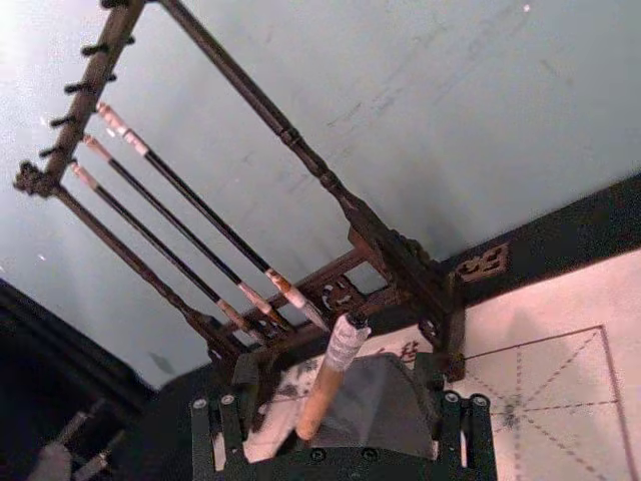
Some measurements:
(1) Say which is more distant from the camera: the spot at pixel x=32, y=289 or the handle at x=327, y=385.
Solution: the spot at pixel x=32, y=289
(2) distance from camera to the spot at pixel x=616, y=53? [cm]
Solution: 26.8 centimetres
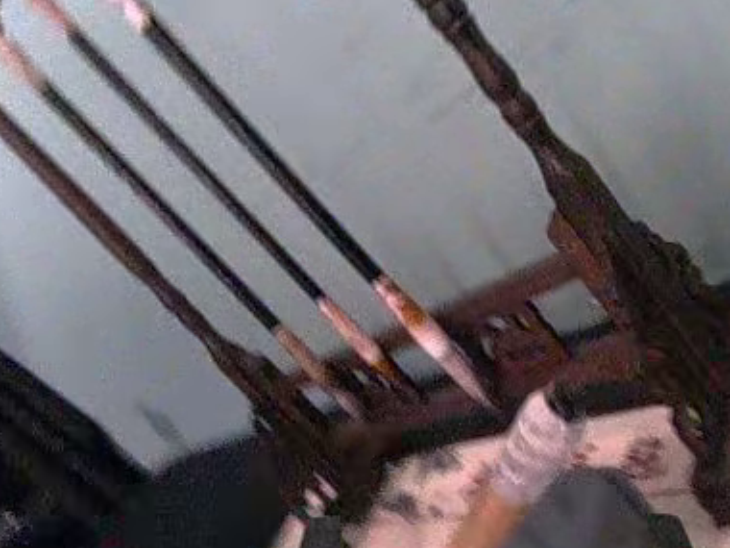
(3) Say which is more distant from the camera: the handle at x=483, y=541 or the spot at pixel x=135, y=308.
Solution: the spot at pixel x=135, y=308
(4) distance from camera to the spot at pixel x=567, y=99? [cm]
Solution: 37.1 centimetres
